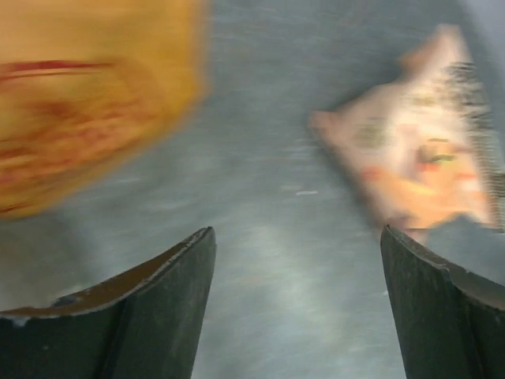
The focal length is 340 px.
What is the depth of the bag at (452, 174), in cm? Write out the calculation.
Actual size ~ 23.7 cm
Edge pixels: (389, 83), (489, 227)
Size in pixels = sqrt((489 - 389)**2 + (227 - 83)**2) = 175 px
Distance from the camera = focal length * actual size / size in pixels = 340 * 23.7 / 175 = 46.0 cm
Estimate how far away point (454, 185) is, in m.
0.435
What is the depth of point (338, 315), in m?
0.473
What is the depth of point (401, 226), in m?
0.479
